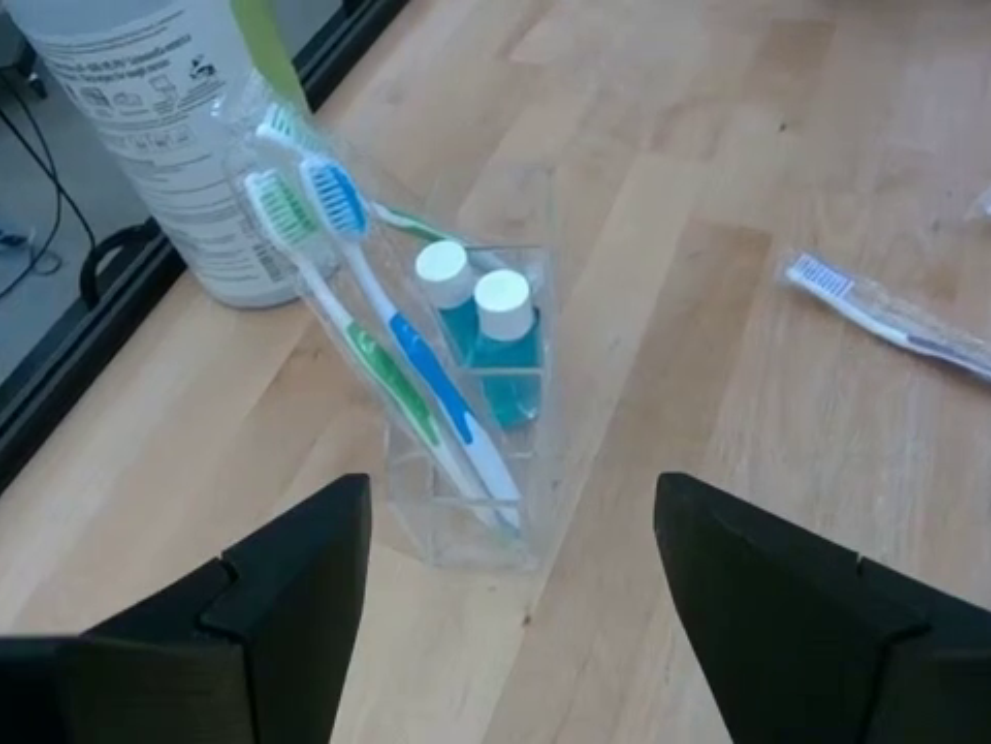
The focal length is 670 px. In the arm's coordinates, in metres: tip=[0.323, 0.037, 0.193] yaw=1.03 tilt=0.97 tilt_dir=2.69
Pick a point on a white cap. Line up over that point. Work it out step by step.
White cap: pixel (504, 296)
Going straight down, the gripper lands at: (539, 709)
Error right in the picture ~ -0.001 m
Error up in the picture ~ 0.132 m
Picture right, in the arm's axes = (cos(yaw), sin(yaw)) = (cos(1.03), sin(1.03)) = (0.515, 0.857)
Picture up, in the arm's axes = (-sin(yaw), cos(yaw)) = (-0.857, 0.515)
Move = error right * picture right + error up * picture up = -0.001 * (0.515, 0.857) + 0.132 * (-0.857, 0.515) = (-0.114, 0.067) m
Target = tip + move = (0.323, 0.037) + (-0.114, 0.067) = (0.209, 0.104) m
Distance to move = sqrt((-0.114)**2 + 0.067**2) = 0.132 m
Lined up before the move (within 0.02 m)? 0.132 >= 0.02, so no
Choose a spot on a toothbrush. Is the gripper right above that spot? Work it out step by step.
Toothbrush: pixel (329, 184)
Going straight down, the gripper lands at: (539, 709)
Error right in the picture ~ -0.058 m
Error up in the picture ~ 0.144 m
Picture right, in the arm's axes = (cos(yaw), sin(yaw)) = (cos(1.03), sin(1.03)) = (0.515, 0.857)
Picture up, in the arm's axes = (-sin(yaw), cos(yaw)) = (-0.857, 0.515)
Move = error right * picture right + error up * picture up = -0.058 * (0.515, 0.857) + 0.144 * (-0.857, 0.515) = (-0.153, 0.024) m
Target = tip + move = (0.323, 0.037) + (-0.153, 0.024) = (0.170, 0.061) m
Distance to move = sqrt((-0.153)**2 + 0.024**2) = 0.155 m
Lined up (within 0.02 m)? 0.155 >= 0.02, so no
